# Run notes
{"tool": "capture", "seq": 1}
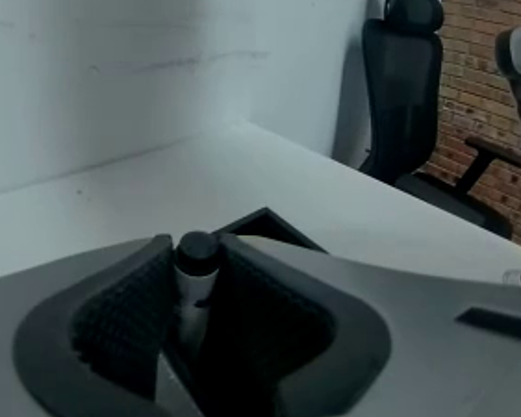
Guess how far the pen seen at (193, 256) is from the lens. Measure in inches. 4.1 inches
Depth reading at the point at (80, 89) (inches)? 10.1 inches
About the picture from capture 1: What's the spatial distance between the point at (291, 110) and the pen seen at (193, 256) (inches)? 24.1 inches
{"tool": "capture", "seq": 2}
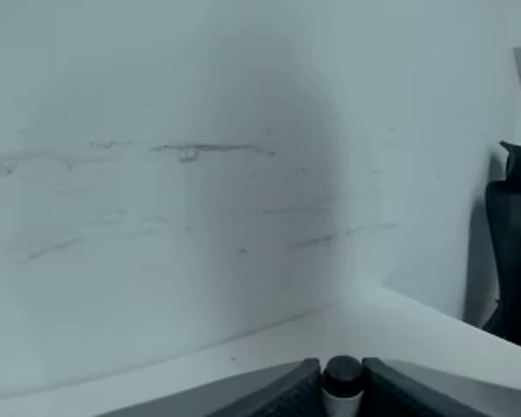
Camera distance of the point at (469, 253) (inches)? 27.5 inches
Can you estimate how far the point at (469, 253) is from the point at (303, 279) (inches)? 27.0 inches
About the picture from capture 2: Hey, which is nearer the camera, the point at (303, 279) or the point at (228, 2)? The point at (228, 2)
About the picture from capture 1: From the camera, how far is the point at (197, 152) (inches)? 16.2 inches
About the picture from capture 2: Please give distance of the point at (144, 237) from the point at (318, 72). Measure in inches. 13.5 inches
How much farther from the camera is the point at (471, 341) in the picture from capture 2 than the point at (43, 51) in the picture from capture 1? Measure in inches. 3.4 inches
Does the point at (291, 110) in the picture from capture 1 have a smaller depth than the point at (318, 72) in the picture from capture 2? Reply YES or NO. NO
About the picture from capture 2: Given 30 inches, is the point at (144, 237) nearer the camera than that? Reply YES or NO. YES
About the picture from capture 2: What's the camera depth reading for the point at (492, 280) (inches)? 33.5 inches
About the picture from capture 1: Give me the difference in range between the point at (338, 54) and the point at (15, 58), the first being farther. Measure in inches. 21.6 inches
